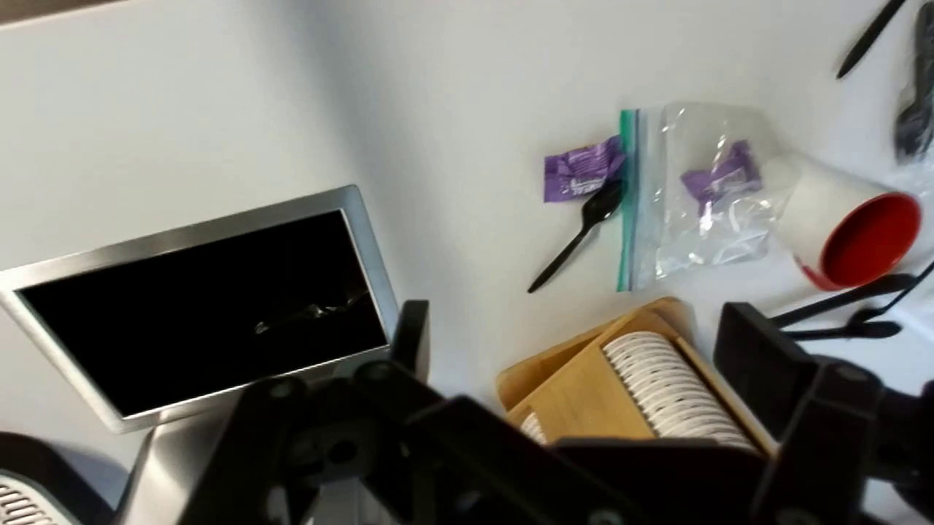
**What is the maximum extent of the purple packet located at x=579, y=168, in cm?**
approx. 6.9 cm

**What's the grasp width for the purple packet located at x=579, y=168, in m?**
approx. 0.039 m

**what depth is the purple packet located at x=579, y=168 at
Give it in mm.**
approx. 444 mm

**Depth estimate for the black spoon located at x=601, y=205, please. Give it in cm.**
approx. 46.9 cm

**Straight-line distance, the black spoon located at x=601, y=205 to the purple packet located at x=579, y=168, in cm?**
approx. 4.5 cm

